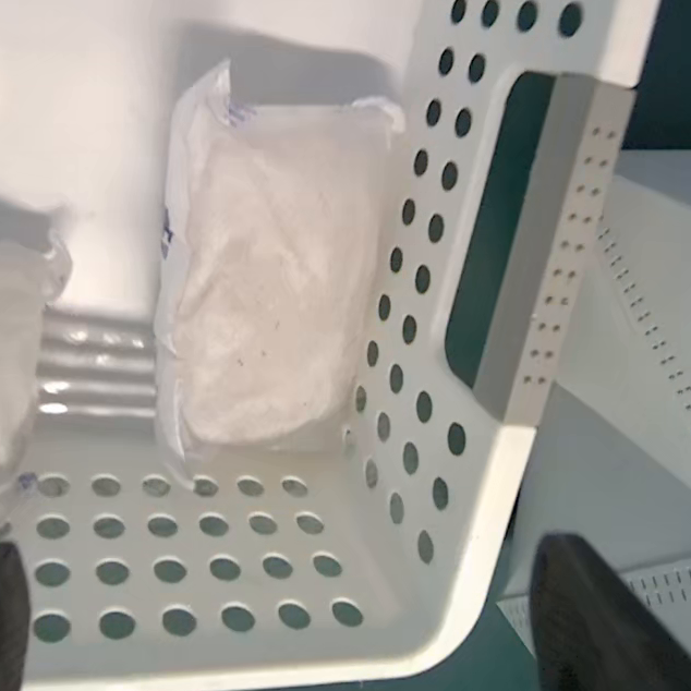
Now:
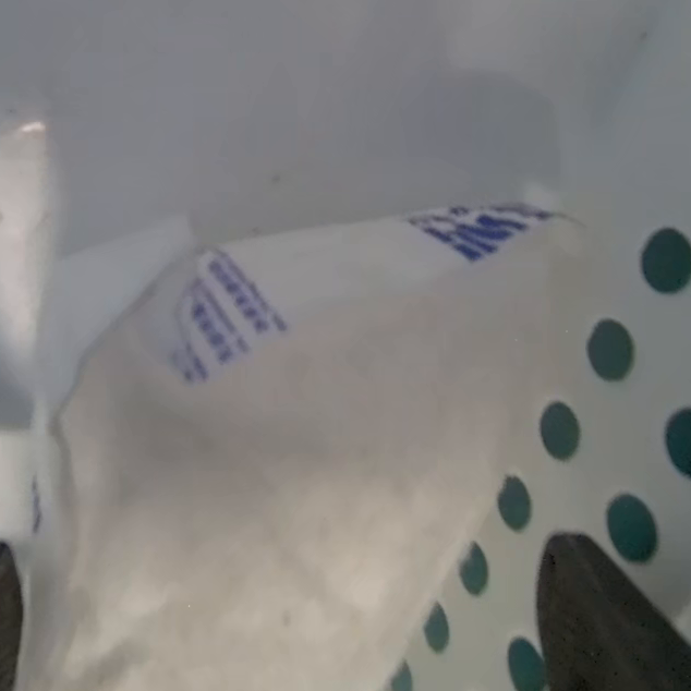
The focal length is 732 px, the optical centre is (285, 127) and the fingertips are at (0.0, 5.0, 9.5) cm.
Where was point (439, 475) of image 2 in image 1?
[340, 198]
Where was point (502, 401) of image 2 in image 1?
[366, 173]
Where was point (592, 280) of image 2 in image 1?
[411, 134]
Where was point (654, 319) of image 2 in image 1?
[432, 139]
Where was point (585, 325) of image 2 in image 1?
[411, 154]
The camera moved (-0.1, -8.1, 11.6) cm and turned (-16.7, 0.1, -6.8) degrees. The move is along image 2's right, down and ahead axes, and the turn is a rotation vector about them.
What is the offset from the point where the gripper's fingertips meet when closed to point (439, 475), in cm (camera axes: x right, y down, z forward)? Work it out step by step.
Same point in image 1: (340, 198)
Lens distortion: small
Corrected for the turn = (340, 198) rotated by (16.7, -0.1, 6.8) degrees = (343, -11)
Shift in y = -11 - 475 = -486 px
Pixels from centre = -11 - 127 = -138 px
Depth = (focal length * move down - pixels from centre * move ahead) / shift = (732 * (-8.1) - (-138) * 11.6) / (-486) = (-5929.2 - (-1600.8)) / (-486) = -4328.4 / (-486) = 8.9 cm
Right of the camera ≈ 1.9 cm
Down from the camera ≈ 3.9 cm
Offset = (right, down, depth) - fingertips = (1.9, 3.9, 8.9) - (0.0, 5.0, 9.5) = (1.9, -1.1, -0.6) cm
Between the fingers? maybe
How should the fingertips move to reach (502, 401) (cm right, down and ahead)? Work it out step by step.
Same point in image 1: (366, 173)
Lens distortion: small
Corrected for the turn = (366, 173) rotated by (16.7, -0.1, 6.8) degrees = (373, -33)
Shift in y = -33 - 401 = -434 px
Pixels from centre = -33 - 127 = -160 px
Depth = (focal length * move down - pixels from centre * move ahead) / shift = (732 * (-8.1) - (-160) * 11.6) / (-434) = (-5929.2 - (-1856)) / (-434) = -4073.2 / (-434) = 9.4 cm
Right of the camera ≈ 2.8 cm
Down from the camera ≈ 3.3 cm
Offset = (right, down, depth) - fingertips = (2.8, 3.3, 9.4) - (0.0, 5.0, 9.5) = (2.8, -1.7, -0.1) cm
Between the fingers? maybe
